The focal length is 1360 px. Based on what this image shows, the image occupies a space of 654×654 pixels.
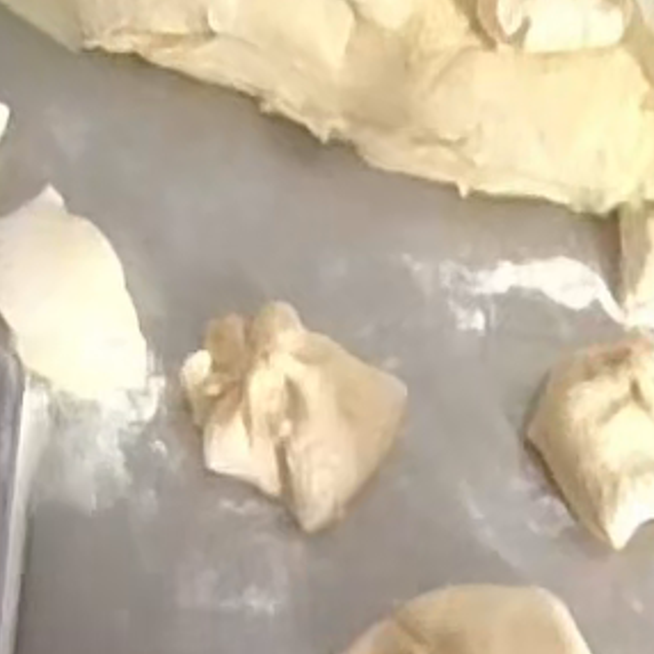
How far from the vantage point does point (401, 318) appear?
2.112ft

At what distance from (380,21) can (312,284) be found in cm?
12.8

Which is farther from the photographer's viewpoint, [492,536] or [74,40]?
[74,40]

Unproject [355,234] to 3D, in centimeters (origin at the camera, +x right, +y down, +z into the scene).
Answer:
(1.4, -4.5, 65.7)

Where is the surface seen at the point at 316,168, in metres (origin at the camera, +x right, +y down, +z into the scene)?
(-0.005, -0.078, 0.670)

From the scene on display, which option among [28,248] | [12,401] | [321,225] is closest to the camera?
[12,401]

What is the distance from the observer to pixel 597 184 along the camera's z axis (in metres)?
0.652

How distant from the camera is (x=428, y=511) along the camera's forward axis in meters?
0.604

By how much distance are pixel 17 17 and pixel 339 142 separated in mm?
181

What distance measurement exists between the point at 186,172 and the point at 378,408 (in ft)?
0.518

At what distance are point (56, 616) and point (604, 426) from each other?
0.247 m

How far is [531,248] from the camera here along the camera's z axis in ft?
2.221

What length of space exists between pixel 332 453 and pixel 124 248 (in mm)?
144

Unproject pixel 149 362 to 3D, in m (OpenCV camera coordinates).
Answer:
(-0.080, 0.016, 0.610)

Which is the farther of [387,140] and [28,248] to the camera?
[387,140]

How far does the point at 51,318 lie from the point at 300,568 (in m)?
0.153

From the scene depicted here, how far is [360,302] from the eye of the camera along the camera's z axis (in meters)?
0.642

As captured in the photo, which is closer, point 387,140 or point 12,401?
point 12,401

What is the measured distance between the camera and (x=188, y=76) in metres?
0.681

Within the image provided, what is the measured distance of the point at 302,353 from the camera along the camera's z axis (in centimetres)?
58.5

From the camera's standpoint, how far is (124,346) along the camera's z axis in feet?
1.982

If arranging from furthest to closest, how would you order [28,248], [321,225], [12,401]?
[321,225]
[28,248]
[12,401]

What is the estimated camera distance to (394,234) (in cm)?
66.1
